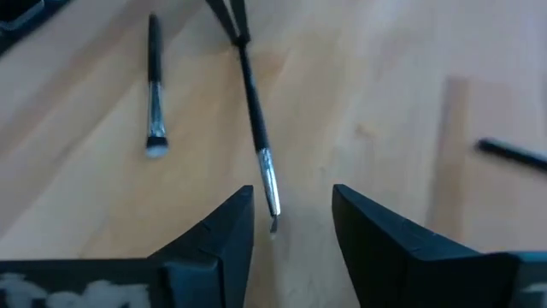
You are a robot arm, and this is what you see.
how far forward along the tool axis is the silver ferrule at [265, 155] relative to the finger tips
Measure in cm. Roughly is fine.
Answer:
3 cm
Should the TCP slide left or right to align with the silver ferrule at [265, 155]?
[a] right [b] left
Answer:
b
